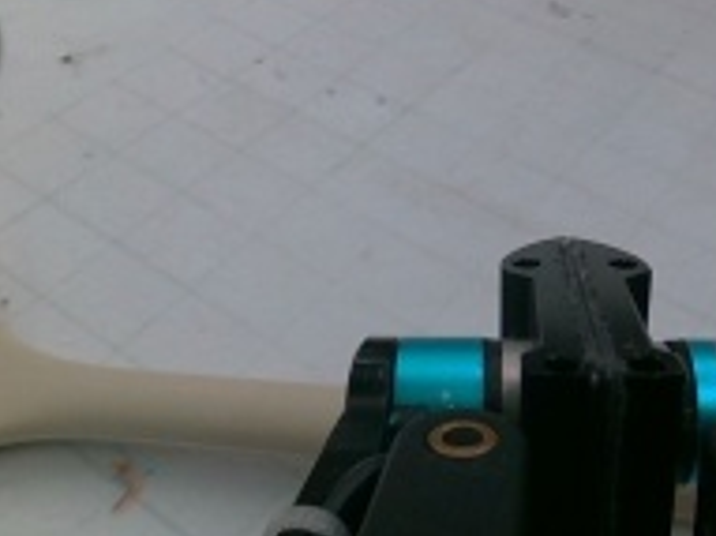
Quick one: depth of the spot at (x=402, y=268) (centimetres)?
roughly 18.4 cm
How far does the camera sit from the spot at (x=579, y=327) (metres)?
roughly 0.078 m
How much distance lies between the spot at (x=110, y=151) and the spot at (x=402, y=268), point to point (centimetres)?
roughly 8.3 cm
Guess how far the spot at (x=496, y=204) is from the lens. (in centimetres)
roughly 19.6 cm
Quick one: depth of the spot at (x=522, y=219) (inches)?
roughly 7.6 in
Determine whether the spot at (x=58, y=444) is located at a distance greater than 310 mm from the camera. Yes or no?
no
